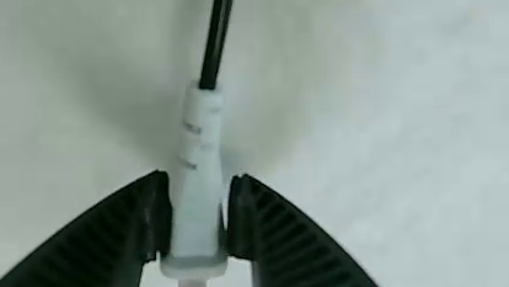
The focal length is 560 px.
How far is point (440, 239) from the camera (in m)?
0.13
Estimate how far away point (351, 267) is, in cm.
9.7
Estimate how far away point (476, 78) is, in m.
0.11
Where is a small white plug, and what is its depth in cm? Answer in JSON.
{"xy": [197, 259], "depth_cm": 12.4}
